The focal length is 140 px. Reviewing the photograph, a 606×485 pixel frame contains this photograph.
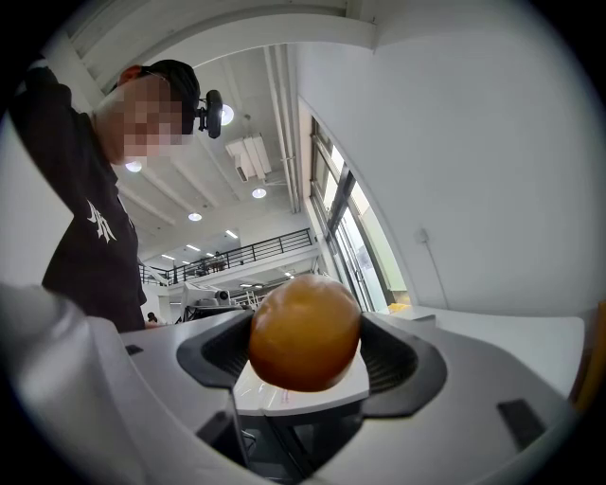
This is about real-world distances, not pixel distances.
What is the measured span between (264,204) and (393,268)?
521.5cm

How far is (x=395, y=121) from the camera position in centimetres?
68.2

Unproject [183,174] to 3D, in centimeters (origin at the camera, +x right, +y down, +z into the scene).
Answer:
(-404.0, -220.2, 357.8)

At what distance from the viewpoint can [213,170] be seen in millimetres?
3965

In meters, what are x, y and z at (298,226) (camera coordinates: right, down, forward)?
(-0.269, -0.579, 5.641)

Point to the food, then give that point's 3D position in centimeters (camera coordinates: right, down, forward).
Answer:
(305, 332), at (0.0, 5.3, 7.4)

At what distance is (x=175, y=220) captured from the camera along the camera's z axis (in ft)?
16.33

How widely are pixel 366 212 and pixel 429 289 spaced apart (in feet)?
4.94

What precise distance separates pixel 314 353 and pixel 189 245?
7.03 meters

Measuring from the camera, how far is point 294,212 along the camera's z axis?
5.75 meters

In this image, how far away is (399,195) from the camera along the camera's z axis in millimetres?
943

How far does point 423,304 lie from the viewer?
0.90 meters

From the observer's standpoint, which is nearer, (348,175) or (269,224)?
(348,175)

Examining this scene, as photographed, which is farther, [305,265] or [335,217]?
[305,265]

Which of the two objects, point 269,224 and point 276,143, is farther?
point 269,224

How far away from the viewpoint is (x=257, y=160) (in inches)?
152.66

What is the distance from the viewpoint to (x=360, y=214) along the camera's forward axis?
89.96 inches

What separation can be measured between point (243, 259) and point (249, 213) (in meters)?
1.85
